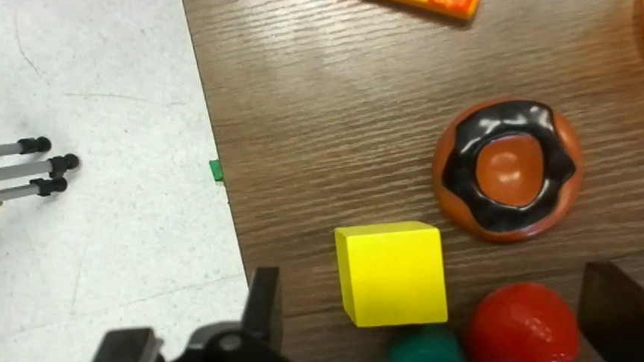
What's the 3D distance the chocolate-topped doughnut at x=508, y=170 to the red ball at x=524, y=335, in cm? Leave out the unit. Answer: 6.6
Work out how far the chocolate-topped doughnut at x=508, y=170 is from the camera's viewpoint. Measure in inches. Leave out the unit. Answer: 8.6
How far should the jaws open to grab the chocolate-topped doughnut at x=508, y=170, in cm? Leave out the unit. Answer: 5.8
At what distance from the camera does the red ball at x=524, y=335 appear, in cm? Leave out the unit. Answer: 21.7
